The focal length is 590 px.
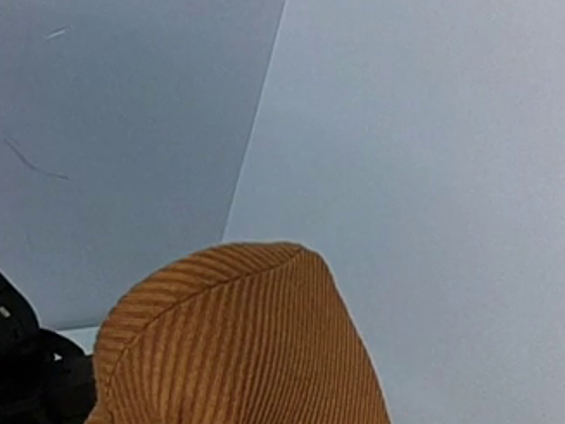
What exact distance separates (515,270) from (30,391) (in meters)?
0.573

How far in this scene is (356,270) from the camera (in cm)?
84.8

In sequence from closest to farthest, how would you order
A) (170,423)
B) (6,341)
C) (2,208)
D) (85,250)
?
(170,423), (6,341), (2,208), (85,250)

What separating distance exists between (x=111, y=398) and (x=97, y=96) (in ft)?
2.480

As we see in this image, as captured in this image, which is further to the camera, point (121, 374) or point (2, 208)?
point (2, 208)

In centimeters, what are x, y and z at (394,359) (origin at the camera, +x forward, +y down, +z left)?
(79.7, 20.2, -15.7)

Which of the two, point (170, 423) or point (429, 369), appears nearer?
point (170, 423)

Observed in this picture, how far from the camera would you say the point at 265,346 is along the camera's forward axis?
0.102 meters

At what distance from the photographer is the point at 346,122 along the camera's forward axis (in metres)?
0.867

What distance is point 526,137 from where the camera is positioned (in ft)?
2.206

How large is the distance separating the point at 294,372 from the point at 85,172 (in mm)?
774

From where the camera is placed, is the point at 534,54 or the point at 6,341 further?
the point at 534,54

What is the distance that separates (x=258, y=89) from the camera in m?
0.989

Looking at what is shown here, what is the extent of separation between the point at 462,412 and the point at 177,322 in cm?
71.9

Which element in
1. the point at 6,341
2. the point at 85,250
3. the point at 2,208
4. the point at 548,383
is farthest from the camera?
the point at 85,250

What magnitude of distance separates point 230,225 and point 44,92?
421mm

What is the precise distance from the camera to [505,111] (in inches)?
27.26

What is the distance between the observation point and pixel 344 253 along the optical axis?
864mm

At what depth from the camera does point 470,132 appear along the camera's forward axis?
2.380 ft

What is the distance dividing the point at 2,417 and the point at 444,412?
60.5cm

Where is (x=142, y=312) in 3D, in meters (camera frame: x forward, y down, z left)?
(0.096, 0.017, 0.023)

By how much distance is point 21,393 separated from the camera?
0.953 feet

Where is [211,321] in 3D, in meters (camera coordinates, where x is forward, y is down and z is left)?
(0.097, 0.018, 0.012)
